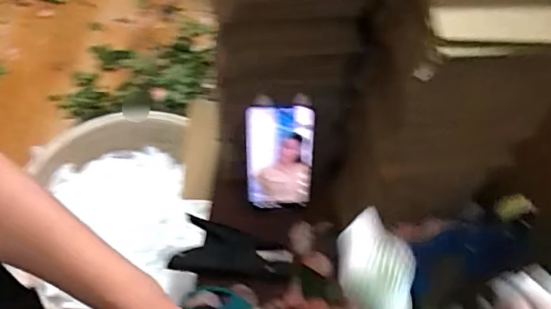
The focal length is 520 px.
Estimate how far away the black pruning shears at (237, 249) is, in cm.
65.0
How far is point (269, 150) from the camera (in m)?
0.645
